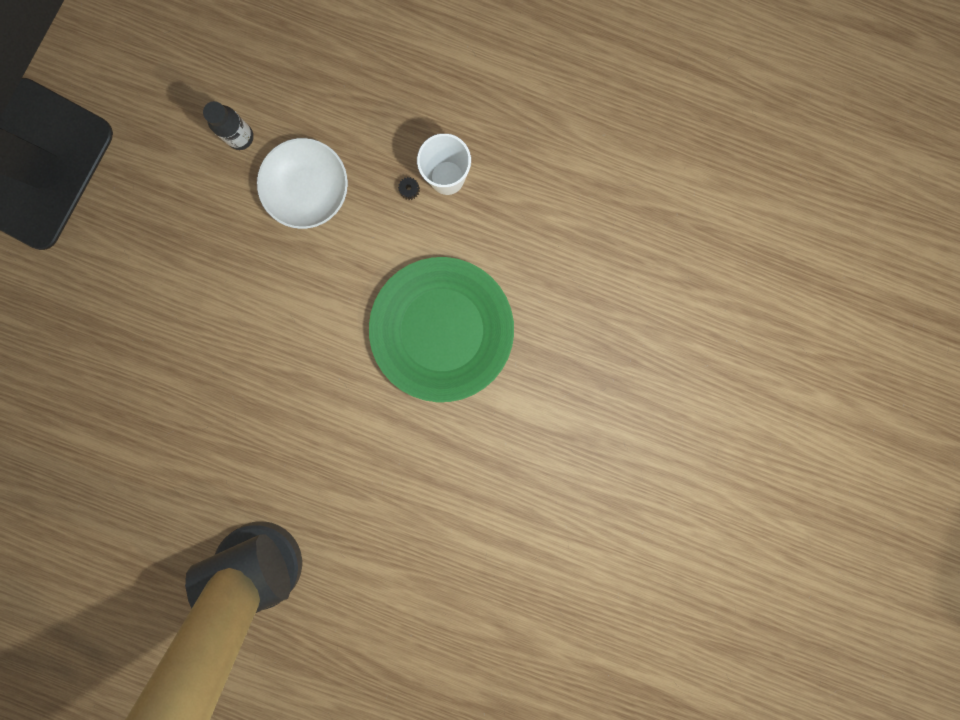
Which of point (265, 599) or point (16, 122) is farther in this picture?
point (16, 122)

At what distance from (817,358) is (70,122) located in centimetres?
116.8

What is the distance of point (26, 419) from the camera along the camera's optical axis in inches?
43.56

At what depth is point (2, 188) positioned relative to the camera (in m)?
1.098

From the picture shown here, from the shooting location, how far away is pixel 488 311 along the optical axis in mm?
1097

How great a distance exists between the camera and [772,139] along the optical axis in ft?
3.629

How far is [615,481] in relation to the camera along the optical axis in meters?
1.104

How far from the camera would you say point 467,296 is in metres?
1.101

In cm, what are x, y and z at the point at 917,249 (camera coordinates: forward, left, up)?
(110.5, -65.5, 16.5)

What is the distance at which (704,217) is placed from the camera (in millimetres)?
1106

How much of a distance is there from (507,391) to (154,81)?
2.313ft

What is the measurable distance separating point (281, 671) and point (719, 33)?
1159 millimetres

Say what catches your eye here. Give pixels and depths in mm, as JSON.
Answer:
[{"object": "bottle", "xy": [228, 125], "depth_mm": 1023}, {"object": "plate", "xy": [441, 329], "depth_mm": 1102}]

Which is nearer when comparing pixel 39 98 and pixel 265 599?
pixel 265 599

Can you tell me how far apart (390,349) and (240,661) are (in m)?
0.518

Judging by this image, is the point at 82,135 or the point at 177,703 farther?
the point at 82,135

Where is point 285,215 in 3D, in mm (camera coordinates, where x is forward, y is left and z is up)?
(1092, 288, 214)

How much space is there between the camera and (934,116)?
3.627 ft
